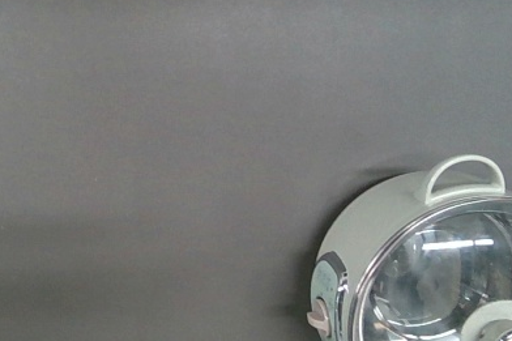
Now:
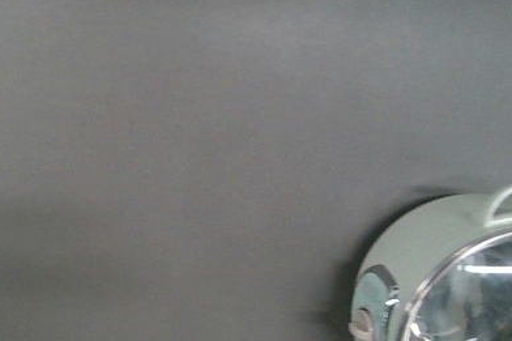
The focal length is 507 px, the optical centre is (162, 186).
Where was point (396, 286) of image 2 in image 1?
[345, 272]
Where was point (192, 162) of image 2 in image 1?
[138, 167]
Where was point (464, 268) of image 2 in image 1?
[420, 246]
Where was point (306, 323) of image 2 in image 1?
[270, 317]
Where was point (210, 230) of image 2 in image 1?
[164, 233]
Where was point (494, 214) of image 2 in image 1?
[432, 191]
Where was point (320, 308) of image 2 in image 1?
[284, 301]
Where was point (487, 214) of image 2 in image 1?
[427, 191]
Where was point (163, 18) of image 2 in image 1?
[92, 27]
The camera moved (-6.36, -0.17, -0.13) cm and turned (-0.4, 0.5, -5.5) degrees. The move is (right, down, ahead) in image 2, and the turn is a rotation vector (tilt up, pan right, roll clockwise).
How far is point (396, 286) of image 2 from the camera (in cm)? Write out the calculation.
Match in image 1: (345, 272)
Lens distortion: small
With the camera's turn undone = (345, 272) rotated by (0.4, -0.5, 5.5) degrees = (331, 285)
Parallax in x = 331 - 396 = -65 px
Pixels from centre = 331 - 162 = 169 px
Depth = (focal length * move right - pixels from centre * move ahead) / parallax = (507 * (-6.36) - 169 * (-0.13)) / (-65) = (-3224.52 - (-21.97)) / (-65) = -3202.55 / (-65) = 49.3 cm
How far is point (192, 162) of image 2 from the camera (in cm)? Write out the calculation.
Match in image 1: (138, 167)
Lens distortion: small
With the camera's turn undone = (138, 167) rotated by (0.4, -0.5, 5.5) degrees = (136, 161)
Parallax in x = 136 - 192 = -56 px
Pixels from centre = 136 - 162 = -26 px
Depth = (focal length * move right - pixels from centre * move ahead) / parallax = (507 * (-6.36) - (-26) * (-0.13)) / (-56) = (-3224.52 - 3.38) / (-56) = -3227.9 / (-56) = 57.6 cm
